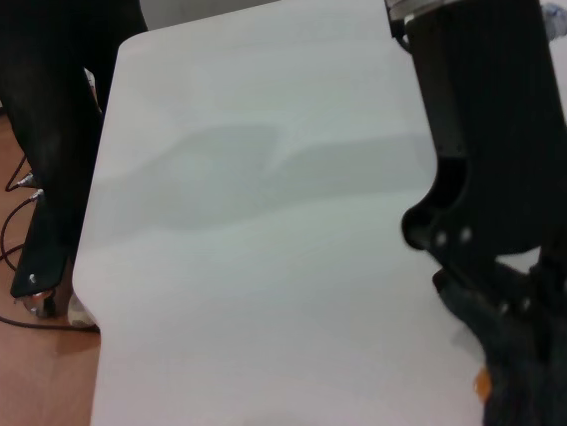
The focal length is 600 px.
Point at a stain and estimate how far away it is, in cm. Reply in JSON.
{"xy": [482, 381], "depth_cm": 27.2}
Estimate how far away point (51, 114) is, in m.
1.221
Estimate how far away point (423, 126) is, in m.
0.435
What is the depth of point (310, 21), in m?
0.610
